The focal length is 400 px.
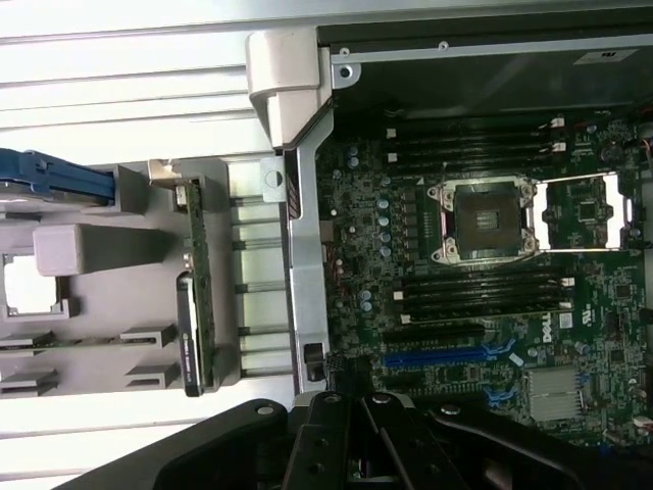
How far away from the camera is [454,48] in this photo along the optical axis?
201 mm

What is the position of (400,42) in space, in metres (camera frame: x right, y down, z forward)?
(0.037, -0.104, 0.199)

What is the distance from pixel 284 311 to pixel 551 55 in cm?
27.7

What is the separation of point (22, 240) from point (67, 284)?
5.6 cm

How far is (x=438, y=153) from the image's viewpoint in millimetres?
348

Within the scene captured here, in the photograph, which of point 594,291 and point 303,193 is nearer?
point 303,193

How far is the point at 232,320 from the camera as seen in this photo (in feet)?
1.208

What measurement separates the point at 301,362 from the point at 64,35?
1.225 ft

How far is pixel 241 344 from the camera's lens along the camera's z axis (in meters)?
0.373

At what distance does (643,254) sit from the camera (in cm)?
35.9

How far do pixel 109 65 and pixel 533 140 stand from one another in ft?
1.261

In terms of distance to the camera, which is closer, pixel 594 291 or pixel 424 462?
pixel 424 462

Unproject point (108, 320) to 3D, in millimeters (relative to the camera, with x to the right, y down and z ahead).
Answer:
(-198, 64, 365)

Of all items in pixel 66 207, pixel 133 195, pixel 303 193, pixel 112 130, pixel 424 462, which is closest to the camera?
pixel 424 462

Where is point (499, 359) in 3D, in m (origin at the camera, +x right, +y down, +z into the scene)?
(0.156, 0.098, 0.359)

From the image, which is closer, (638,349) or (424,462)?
(424,462)

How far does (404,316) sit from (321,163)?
0.487 feet

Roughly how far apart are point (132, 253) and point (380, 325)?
21.0 cm

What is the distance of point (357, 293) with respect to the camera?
0.354 meters

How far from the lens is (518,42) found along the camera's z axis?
20.3cm

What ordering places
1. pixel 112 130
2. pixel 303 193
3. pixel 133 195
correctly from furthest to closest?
pixel 112 130 → pixel 133 195 → pixel 303 193

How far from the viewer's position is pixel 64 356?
36.5 cm

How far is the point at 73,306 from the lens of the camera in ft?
1.174
